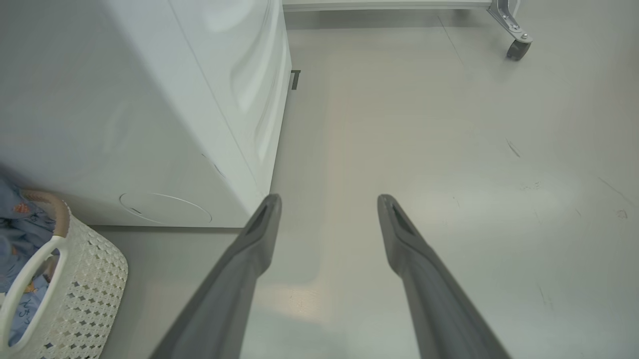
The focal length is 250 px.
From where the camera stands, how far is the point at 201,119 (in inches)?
8.08

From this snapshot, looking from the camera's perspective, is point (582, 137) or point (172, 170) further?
point (582, 137)

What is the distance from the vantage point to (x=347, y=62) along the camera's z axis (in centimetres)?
63.8

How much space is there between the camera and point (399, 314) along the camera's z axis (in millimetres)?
313

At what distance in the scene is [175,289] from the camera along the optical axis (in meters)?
0.345

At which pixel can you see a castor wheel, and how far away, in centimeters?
(516, 49), 58.8 centimeters

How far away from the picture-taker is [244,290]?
7.1 cm

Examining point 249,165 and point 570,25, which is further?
point 570,25

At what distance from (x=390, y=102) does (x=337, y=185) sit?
0.838 feet

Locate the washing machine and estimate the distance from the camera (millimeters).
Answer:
(149, 99), 170 millimeters

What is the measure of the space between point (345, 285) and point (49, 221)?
1.300 ft

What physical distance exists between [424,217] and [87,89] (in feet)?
1.339

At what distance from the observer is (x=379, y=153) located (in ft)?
1.518

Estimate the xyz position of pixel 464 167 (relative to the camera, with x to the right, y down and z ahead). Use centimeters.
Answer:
(26.0, -5.7, 43.2)

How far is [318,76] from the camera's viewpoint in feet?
1.999

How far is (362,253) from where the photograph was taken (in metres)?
0.360

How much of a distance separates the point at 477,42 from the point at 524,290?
0.681 meters

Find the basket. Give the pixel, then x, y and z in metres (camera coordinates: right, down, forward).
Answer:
(90,279), at (-0.261, 0.092, 0.272)

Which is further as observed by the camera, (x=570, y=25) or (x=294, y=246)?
(x=570, y=25)

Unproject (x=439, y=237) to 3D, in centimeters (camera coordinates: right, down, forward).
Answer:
(18.2, 5.7, 36.6)
